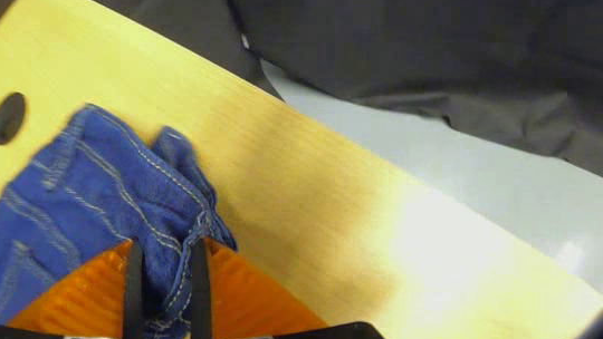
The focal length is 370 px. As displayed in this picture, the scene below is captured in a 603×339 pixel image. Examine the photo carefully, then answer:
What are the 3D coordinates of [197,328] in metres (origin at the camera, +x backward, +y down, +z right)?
(-0.082, 0.047, -0.022)

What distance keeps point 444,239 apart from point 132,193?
18.5 centimetres

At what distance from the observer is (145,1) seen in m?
0.447

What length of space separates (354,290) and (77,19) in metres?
0.346

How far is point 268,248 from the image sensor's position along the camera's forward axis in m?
0.209

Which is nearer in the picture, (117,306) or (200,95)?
(117,306)

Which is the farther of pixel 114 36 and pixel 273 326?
pixel 114 36

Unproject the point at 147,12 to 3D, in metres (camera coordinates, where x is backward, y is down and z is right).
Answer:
(-0.465, -0.276, -0.227)

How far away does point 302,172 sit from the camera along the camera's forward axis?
21.6 cm

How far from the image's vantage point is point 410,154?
87.5 centimetres

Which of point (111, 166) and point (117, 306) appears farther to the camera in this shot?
point (111, 166)

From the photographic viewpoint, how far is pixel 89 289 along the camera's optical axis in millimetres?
89

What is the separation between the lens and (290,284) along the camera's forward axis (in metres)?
0.203

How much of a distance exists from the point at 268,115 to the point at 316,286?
12.3 centimetres

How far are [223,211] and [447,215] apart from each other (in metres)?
0.137

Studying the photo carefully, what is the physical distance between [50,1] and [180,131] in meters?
0.250

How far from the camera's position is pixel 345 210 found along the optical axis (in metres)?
0.210

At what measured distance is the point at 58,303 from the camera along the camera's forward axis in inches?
3.01

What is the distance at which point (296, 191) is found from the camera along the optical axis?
214mm

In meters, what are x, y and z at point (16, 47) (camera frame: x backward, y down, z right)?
(-0.262, -0.138, -0.291)

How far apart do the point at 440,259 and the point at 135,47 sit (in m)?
0.282
